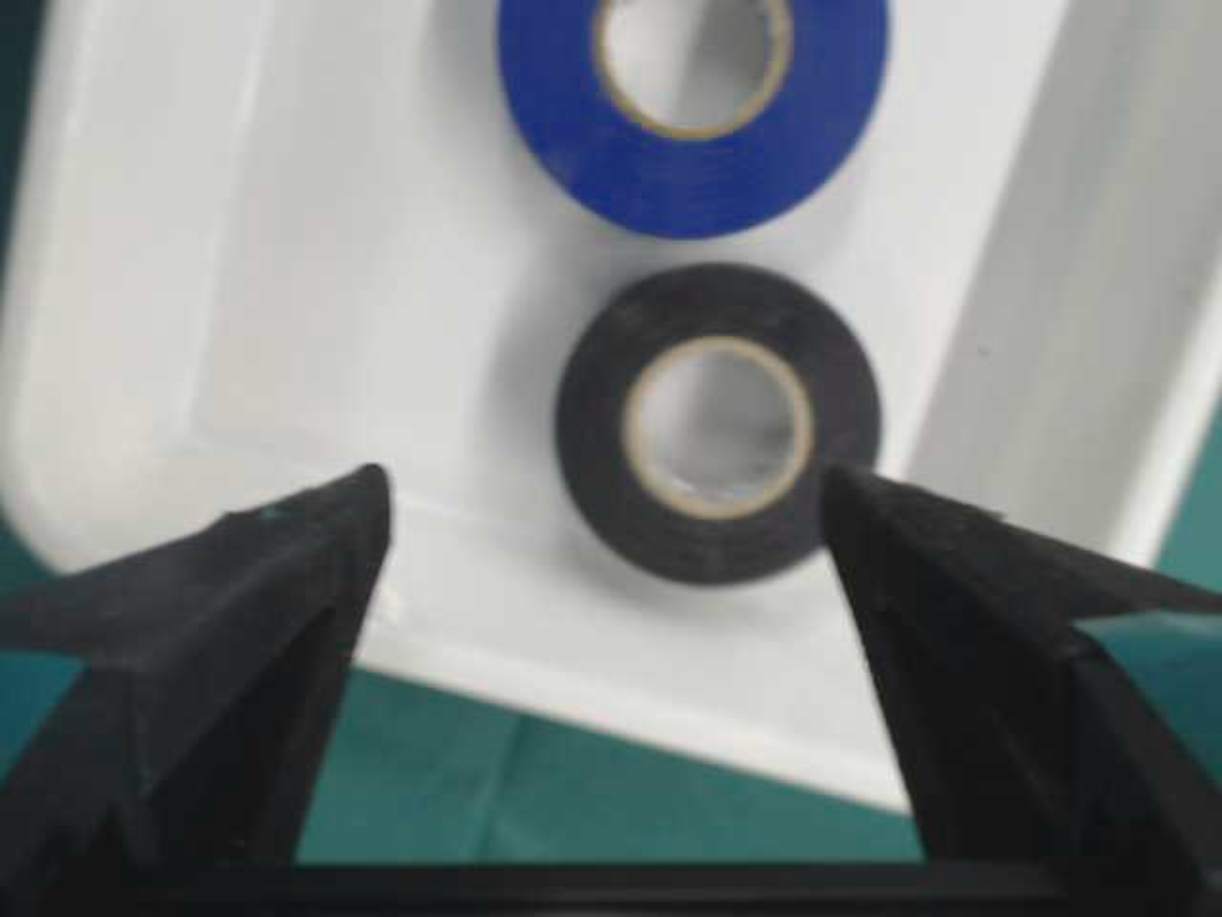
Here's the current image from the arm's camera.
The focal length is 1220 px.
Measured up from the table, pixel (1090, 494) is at 2.9 cm.
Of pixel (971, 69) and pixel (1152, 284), pixel (971, 69) is lower.
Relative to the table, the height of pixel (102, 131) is 3.0 cm.
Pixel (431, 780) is 0.0 cm above the table.
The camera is 26.1 cm above the table.
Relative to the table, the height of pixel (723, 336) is 2.8 cm.
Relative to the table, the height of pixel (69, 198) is 3.5 cm.
